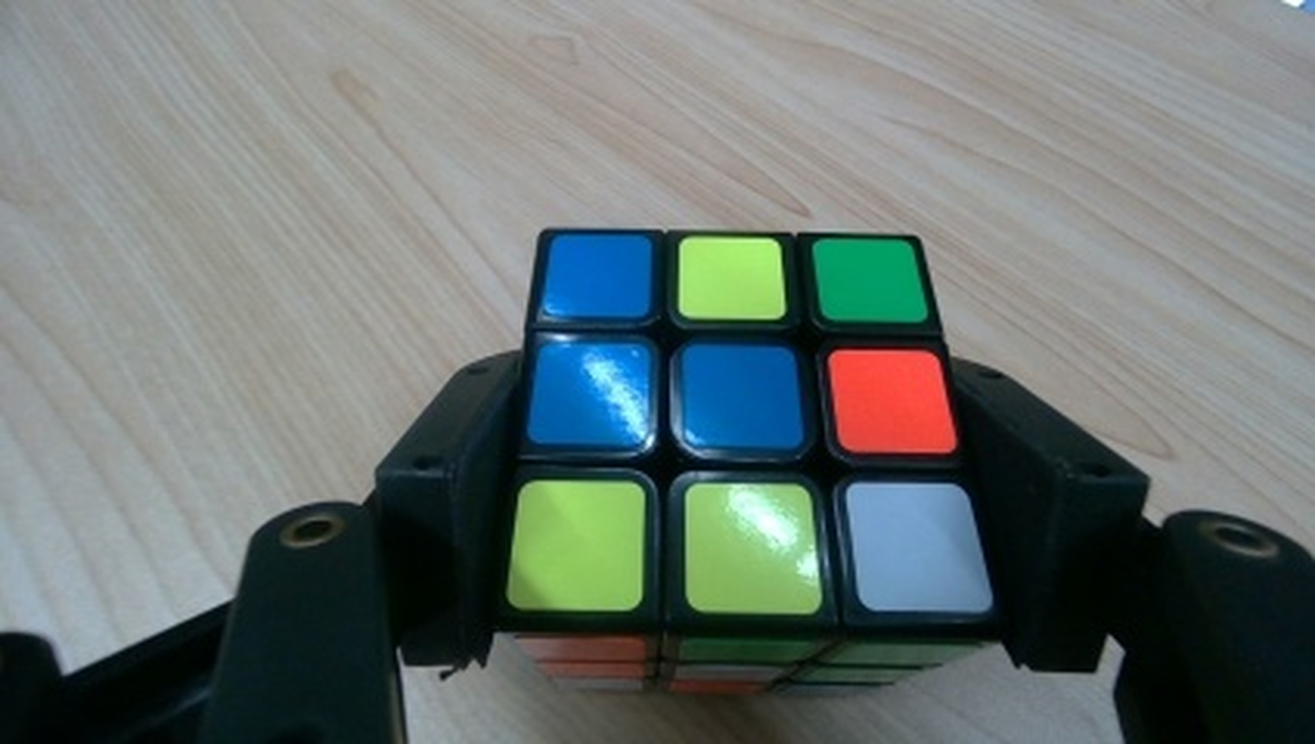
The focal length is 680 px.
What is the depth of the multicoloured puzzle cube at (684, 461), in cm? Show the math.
Real size ≈ 4.8 cm
Opposite edges: (518, 459), (965, 466)
Size in the image = sqrt((965 - 518)^2 + (466 - 459)^2) = 447 px
Depth = focal length * real size / size in the image = 680 * 4.8 / 447 = 7.3 cm
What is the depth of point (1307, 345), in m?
0.16
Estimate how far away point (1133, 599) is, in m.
0.06
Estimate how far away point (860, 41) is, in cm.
21.7
